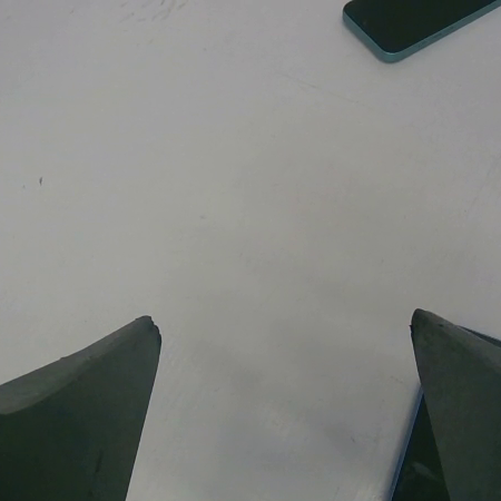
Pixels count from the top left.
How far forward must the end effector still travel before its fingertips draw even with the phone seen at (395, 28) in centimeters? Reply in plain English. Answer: Roughly 29.4 cm ahead of the tips.
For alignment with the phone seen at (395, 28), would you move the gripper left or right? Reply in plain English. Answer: Right, no doubt.
